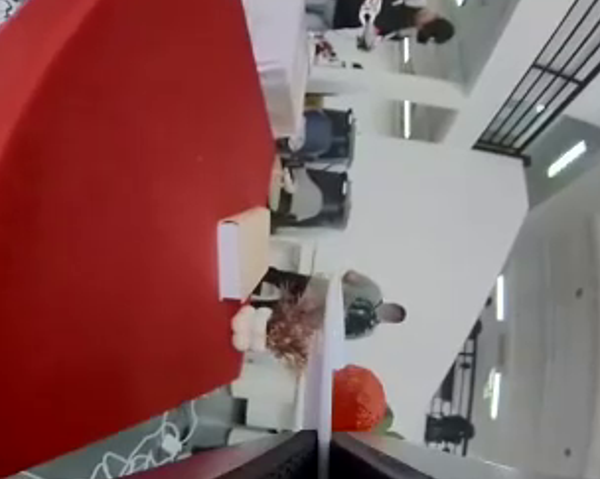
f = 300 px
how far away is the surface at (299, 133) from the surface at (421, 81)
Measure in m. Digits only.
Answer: 1.69
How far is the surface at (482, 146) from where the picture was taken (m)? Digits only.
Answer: 3.92
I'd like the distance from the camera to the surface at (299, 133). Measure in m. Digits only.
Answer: 2.67
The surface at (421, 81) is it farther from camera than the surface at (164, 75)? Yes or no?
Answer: Yes
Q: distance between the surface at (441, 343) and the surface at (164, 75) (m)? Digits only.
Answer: 3.62
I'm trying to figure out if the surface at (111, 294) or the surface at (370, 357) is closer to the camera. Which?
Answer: surface at (111, 294)
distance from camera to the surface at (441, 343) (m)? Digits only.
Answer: 3.13
